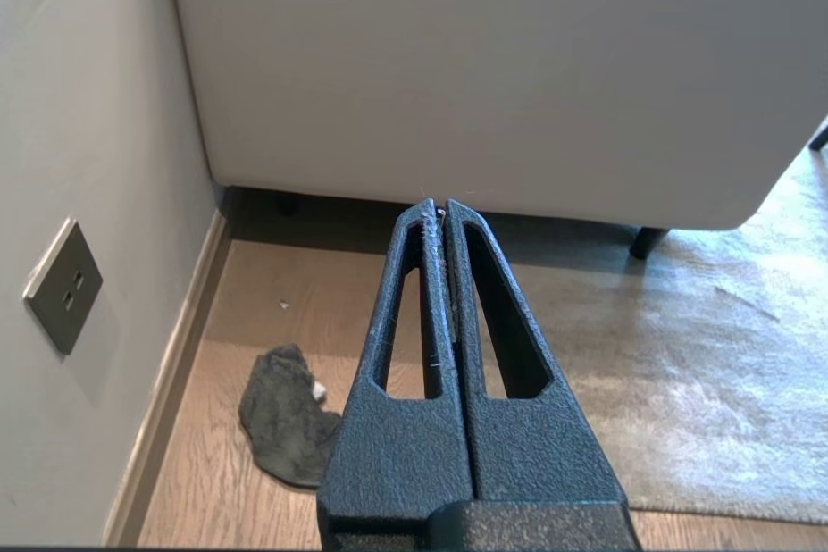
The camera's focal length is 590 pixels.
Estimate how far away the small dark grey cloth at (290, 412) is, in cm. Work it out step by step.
Physical span ≈ 14.8 cm
Edge pixels: (269, 472), (308, 365)
Span in pixels = √((308 − 269)² + (472 − 365)²) = 114 px
Depth = focal length × physical span ÷ span in pixels = 590 × 14.8 ÷ 114 = 76.6 cm
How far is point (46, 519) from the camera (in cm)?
51.2
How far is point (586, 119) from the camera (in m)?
0.769
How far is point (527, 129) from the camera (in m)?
0.785
